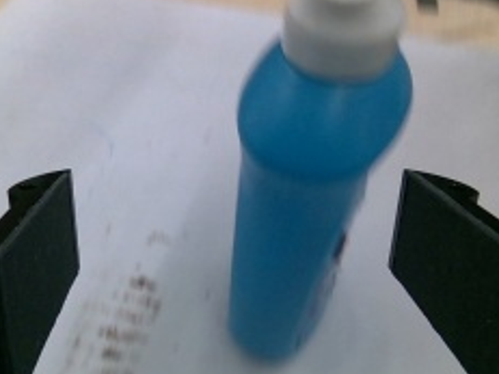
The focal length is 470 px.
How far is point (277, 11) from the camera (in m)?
0.48
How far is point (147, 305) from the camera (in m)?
0.28
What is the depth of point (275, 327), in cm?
22.2
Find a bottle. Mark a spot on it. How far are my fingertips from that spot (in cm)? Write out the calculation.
Where the fingertips would meet: pixel (234, 221), depth: about 11.4 cm
Bottle: pixel (327, 94), depth: about 13.4 cm
Ahead = object depth - fingertip depth = 13.4 - 11.4 = 2.0 cm
Right of the fingertips: about 2.8 cm
Down from the fingertips: about -3.5 cm
Distance = sqrt(ahead^2 + right^2 + down^2) = sqrt(2.0^2 + 2.8^2 + (-3.5)^2) = 4.9 cm
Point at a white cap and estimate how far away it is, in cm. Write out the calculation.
Location: (344, 11)
Opposite edges: (289, 8), (396, 35)
Size in pixels = sqrt((396 - 289)^2 + (35 - 8)^2) = 110 px
True size: about 3.0 cm
Depth = focal length * true size / size in pixels = 470 * 3.0 / 110 = 12.8 cm
